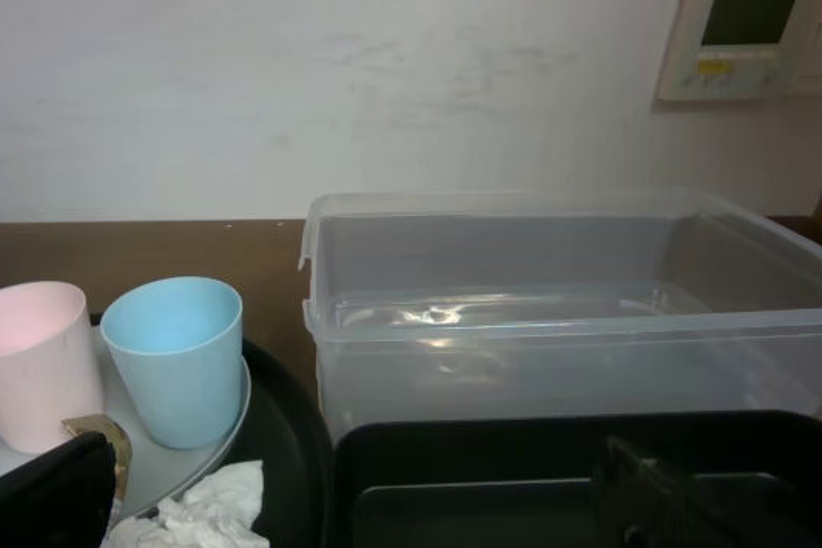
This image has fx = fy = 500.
Q: Which way, left or right, should the white napkin at (x=202, y=525) be dragged across the image to reach the black rectangular tray at (x=472, y=487)?
A) right
B) left
A: A) right
Q: If the black rectangular tray at (x=472, y=487) stays put, which way does the light-blue cup at (x=171, y=323) go to reach it, right or left?
A) left
B) right
A: B) right
Q: Up or down in the image: which way must the white napkin at (x=202, y=525) move to reach the light-blue cup at (x=171, y=323)?
A) up
B) down
A: A) up
Q: In the camera frame, which vertical direction should the end effector take to move away from the black rectangular tray at (x=472, y=487): up or down?
A) down
B) up
A: B) up
